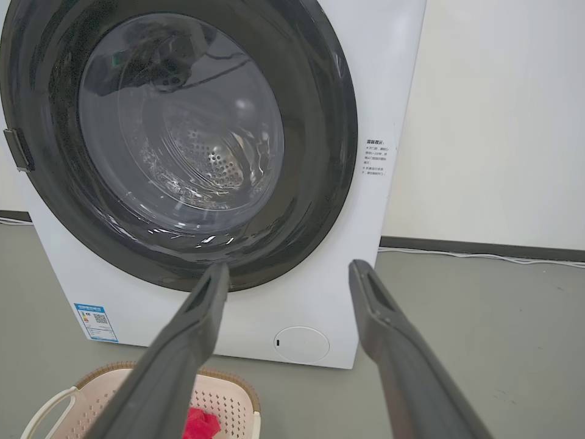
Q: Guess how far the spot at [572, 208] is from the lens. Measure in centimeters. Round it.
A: Approximately 93 centimeters.
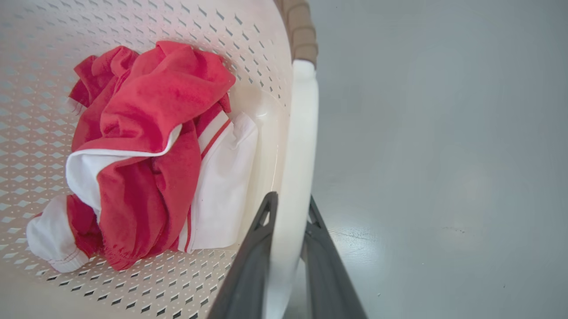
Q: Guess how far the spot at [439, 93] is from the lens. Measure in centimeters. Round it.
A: Approximately 20 centimeters.
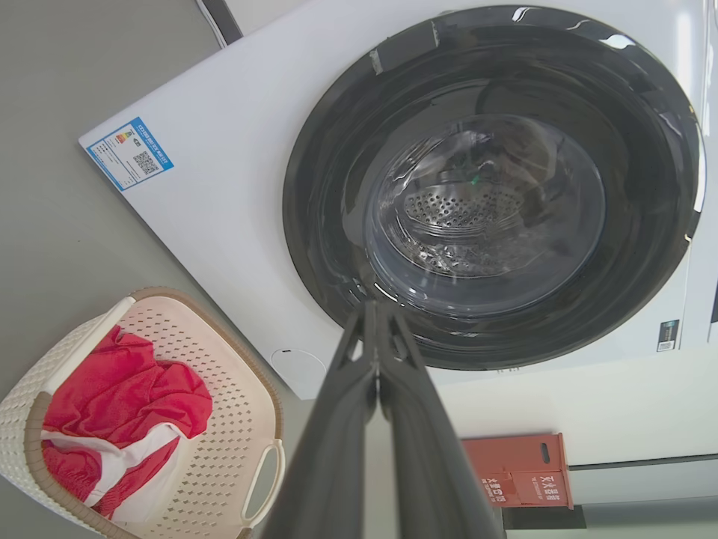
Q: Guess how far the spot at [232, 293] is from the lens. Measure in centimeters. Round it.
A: Approximately 66 centimeters.
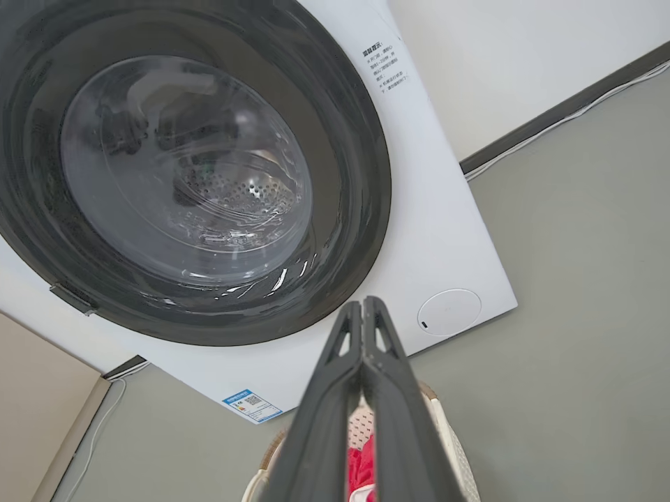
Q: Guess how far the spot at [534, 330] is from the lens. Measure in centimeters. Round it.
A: Approximately 56 centimeters.
